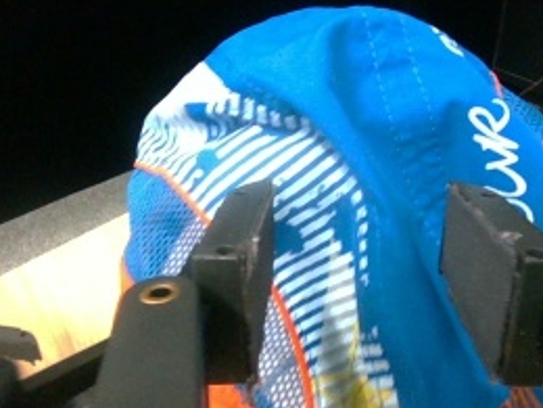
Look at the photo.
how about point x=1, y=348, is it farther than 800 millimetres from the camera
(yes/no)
No.
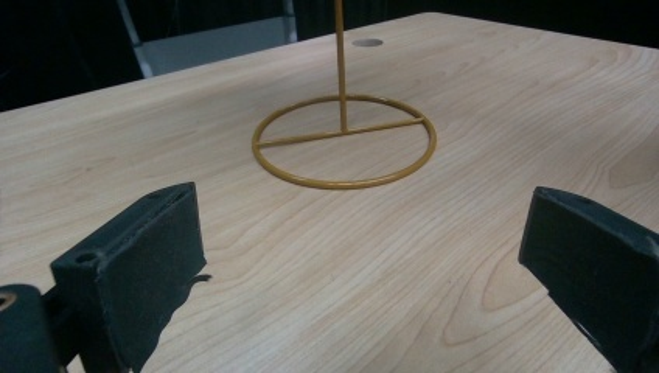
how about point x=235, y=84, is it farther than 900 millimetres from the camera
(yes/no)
No.
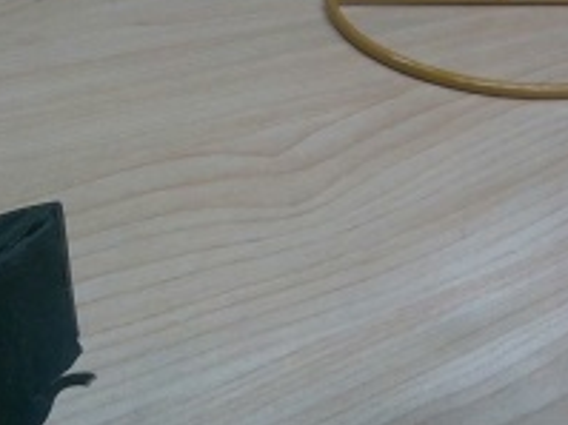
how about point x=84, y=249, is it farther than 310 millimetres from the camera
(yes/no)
No.
